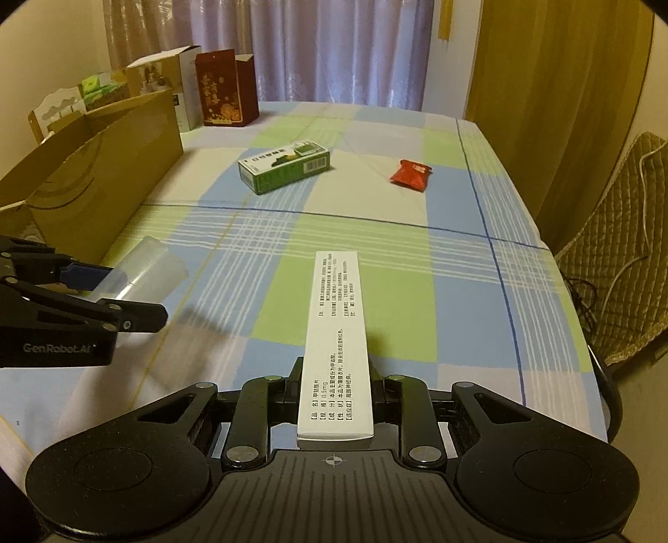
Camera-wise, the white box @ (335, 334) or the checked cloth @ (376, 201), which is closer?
the white box
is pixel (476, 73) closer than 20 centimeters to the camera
no
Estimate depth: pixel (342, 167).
42.4 centimeters
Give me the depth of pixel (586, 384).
20.2 centimeters
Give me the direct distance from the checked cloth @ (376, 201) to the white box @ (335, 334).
28.9 centimeters
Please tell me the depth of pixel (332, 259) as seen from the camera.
15.5 centimeters
